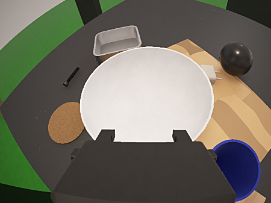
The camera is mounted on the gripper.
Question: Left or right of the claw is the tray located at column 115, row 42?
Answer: My answer: left.

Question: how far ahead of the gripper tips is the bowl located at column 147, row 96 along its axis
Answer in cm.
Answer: 12.9 centimeters from the fingertips.

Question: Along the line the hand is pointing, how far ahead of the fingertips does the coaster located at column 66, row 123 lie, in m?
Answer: Roughly 0.102 meters ahead of the tips.

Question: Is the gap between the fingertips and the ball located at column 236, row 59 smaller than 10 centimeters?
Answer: no

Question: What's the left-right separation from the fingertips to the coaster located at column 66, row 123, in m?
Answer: Roughly 0.151 meters left.

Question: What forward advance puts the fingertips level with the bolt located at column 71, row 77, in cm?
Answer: 18.8 centimeters ahead.

